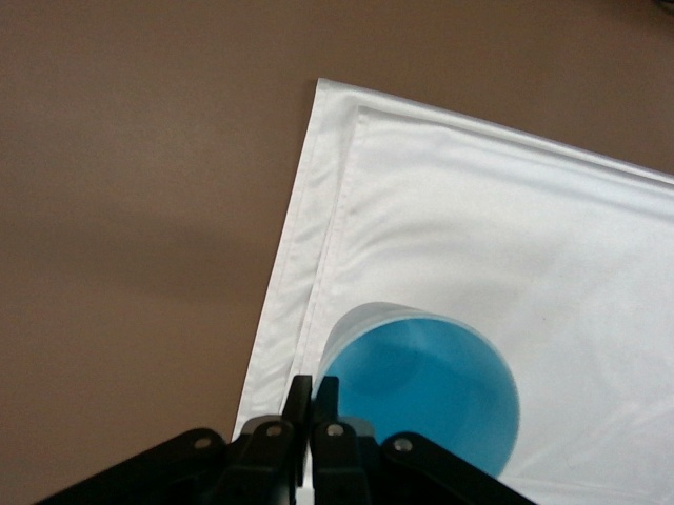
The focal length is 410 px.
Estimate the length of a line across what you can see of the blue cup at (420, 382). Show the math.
Actual span ≈ 8.1 cm
Edges: (325, 354), (518, 411)
Apparent span = √((518 − 325)² + (411 − 354)²) = 201 px
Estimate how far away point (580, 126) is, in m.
0.398
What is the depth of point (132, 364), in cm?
40.5
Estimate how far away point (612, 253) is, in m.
0.419
